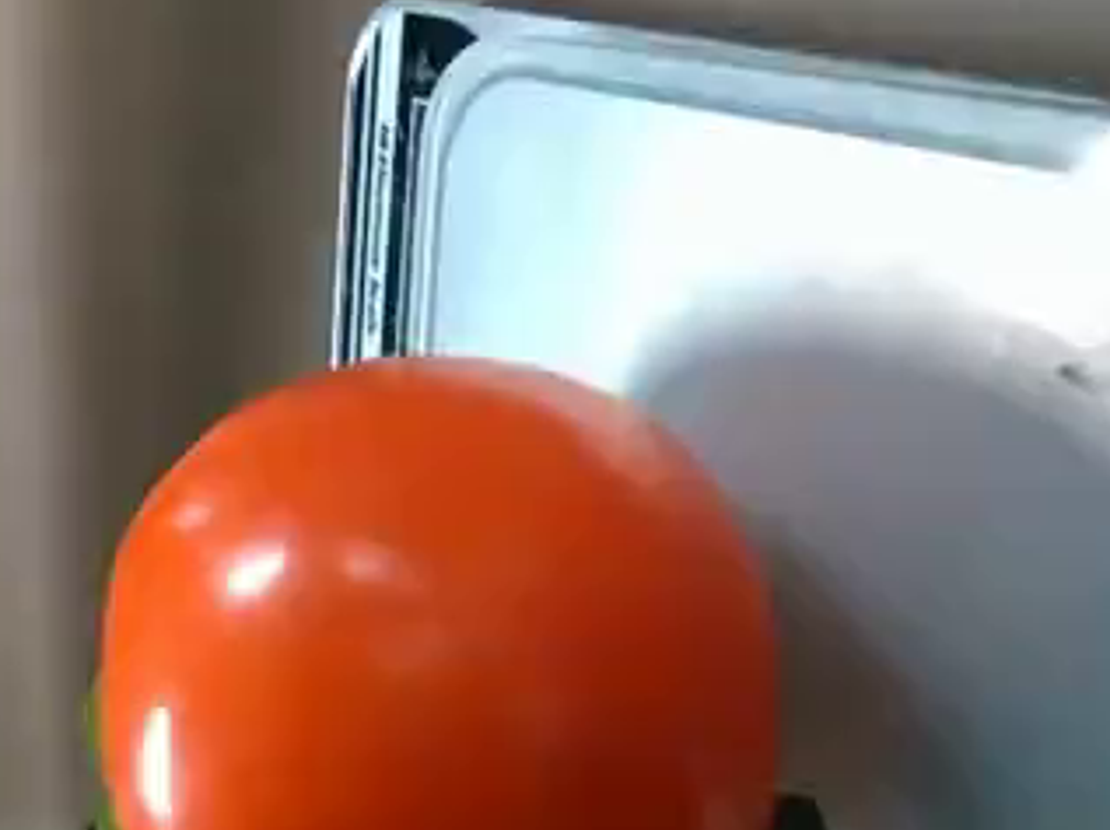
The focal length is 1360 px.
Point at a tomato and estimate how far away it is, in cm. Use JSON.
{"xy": [439, 653], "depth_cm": 11.3}
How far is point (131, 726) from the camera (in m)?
0.119
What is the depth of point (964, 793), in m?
0.147
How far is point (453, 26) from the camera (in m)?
0.229
